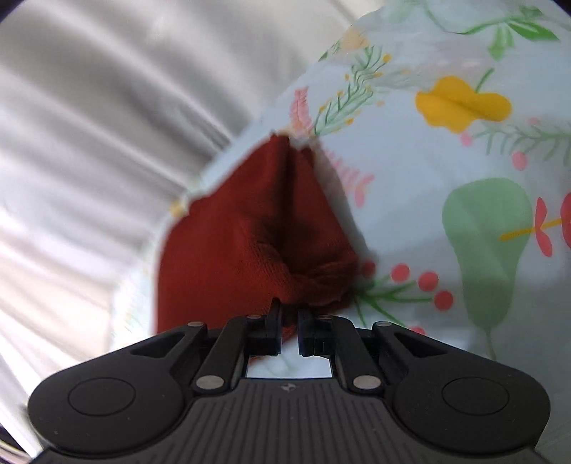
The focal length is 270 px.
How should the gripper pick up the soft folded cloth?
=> Pinch a folded edge gently
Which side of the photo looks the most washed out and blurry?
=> The left side
What's the 3D distance the red garment near (249, 242) to the light blue floral sheet near (428, 185)?
=> 115 millimeters
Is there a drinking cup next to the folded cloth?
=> No, there is no cup next to the folded cloth.
Which object has the greater depth, the red garment near (249, 242) or the point near (89, 143)?
=> The point near (89, 143)
